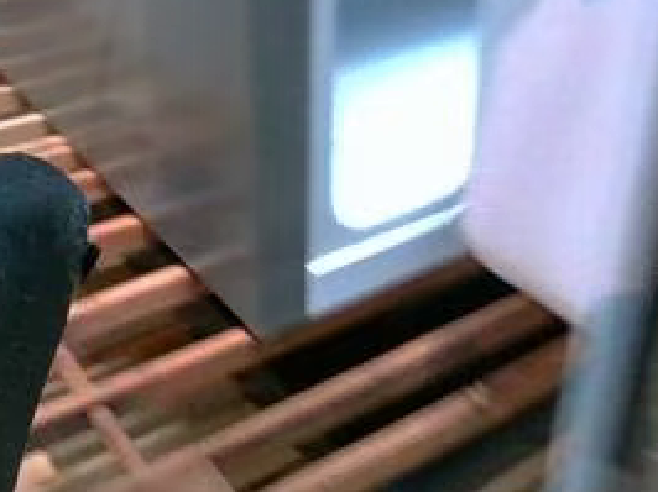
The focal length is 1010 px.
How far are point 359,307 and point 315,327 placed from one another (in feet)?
0.062

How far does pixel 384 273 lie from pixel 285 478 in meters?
0.079

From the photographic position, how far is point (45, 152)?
51.8cm

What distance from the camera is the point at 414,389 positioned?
14.97 inches

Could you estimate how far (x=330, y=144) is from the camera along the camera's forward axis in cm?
32.6

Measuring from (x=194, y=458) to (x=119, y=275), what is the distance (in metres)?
0.127

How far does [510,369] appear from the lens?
39.7 cm

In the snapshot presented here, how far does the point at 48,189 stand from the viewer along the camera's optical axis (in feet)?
0.296

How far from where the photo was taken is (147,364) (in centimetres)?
38.5

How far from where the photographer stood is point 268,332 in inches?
14.83

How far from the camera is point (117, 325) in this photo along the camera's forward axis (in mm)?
414

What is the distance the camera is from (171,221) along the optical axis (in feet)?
1.407

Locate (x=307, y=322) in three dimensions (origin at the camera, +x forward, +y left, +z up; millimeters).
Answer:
(360, 7, -26)

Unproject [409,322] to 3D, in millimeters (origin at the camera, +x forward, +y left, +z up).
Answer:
(400, -31, -29)

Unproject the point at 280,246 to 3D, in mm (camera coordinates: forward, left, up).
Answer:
(356, 17, 1)
